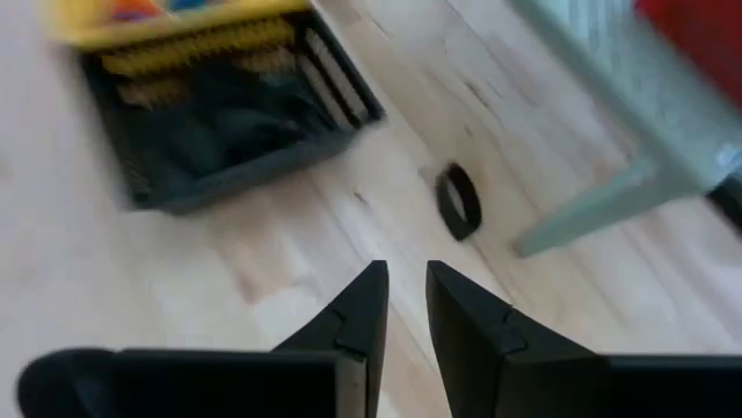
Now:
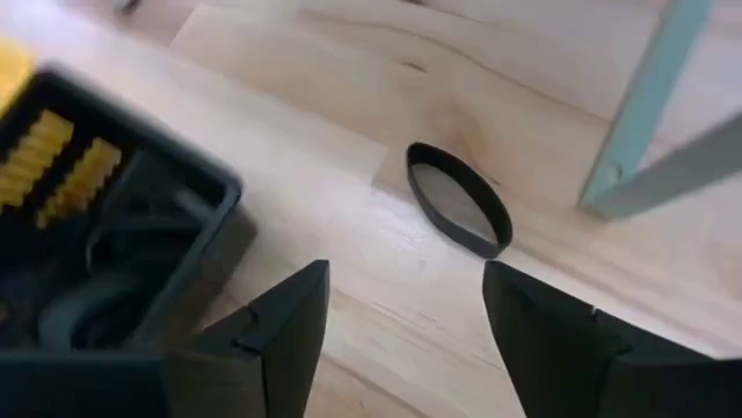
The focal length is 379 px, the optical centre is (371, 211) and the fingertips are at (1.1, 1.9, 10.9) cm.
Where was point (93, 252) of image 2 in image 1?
[276, 100]
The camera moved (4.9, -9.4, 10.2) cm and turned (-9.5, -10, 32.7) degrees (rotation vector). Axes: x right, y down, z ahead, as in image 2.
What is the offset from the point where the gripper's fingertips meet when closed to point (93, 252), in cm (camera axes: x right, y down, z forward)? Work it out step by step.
In image 1: (276, 100)
Lens distortion: small
Corrected for the turn = (276, 100) rotated by (9.5, 10, -32.7) degrees = (275, 90)
Shift in x = 275 − 93 = 182 px
Pixels from centre = 275 − 371 = -96 px
Depth = (focal length × move right − pixels from centre × move ahead) ÷ shift = (379 × 4.9 − (-96) × 10.2) ÷ 182 = (1857.1 − (-979.2)) ÷ 182 = 2836.3 ÷ 182 = 15.6 cm
Right of the camera ≈ -11.6 cm
Down from the camera ≈ 1.7 cm
Offset = (right, down, depth) − fingertips = (-11.6, 1.7, 15.6) − (1.1, 1.9, 10.9) = (-12.7, -0.2, 4.7) cm
Is that point where the fingertips would close? no
